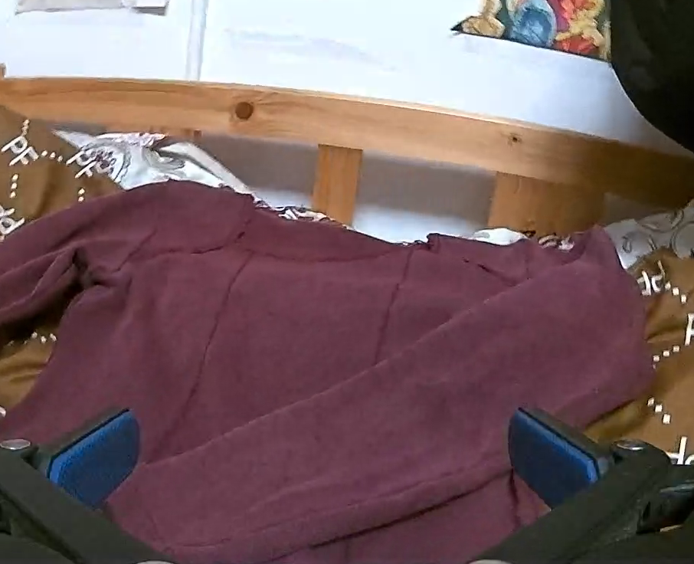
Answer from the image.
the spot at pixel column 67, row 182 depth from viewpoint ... 51.5 cm
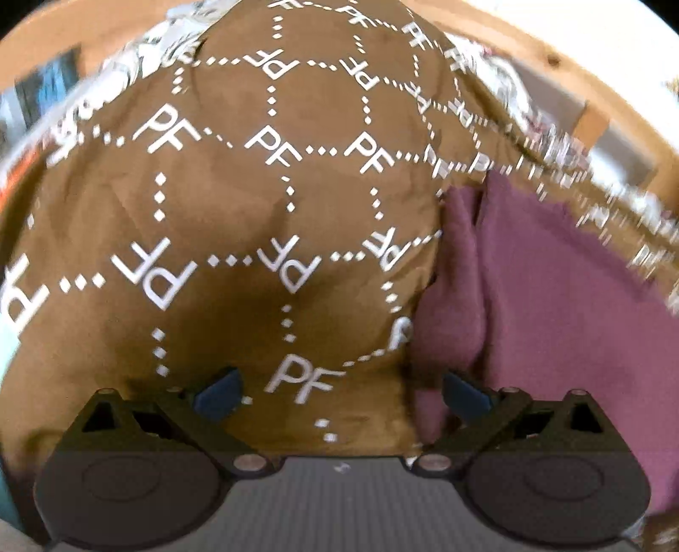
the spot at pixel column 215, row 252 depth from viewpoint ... 13.3 cm
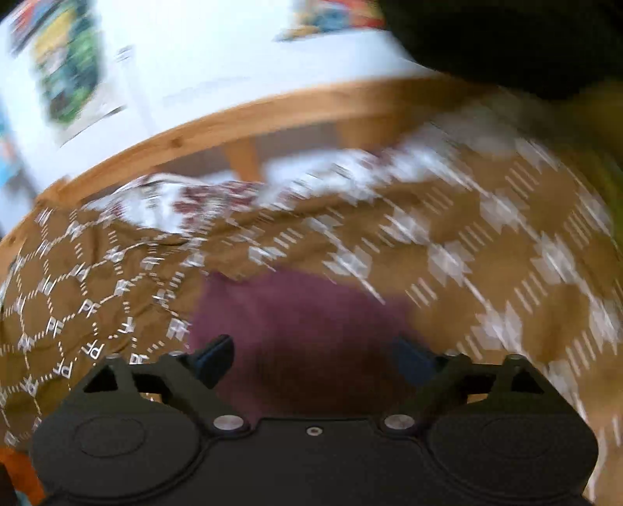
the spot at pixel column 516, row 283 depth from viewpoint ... 19.9 cm
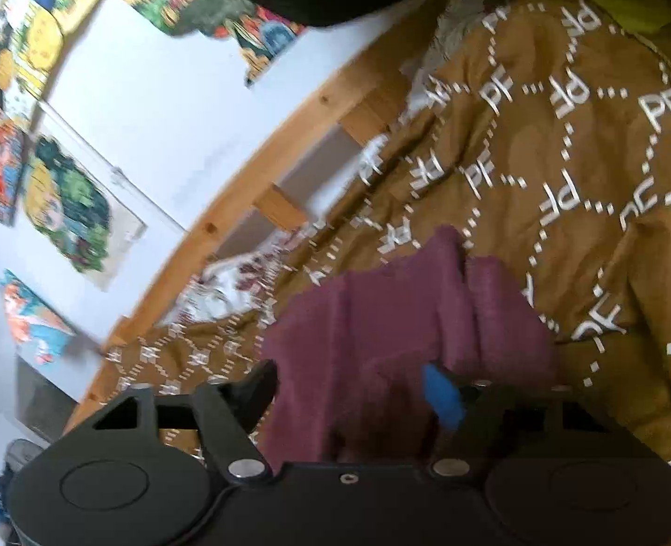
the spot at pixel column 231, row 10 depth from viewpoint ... 43.3 cm
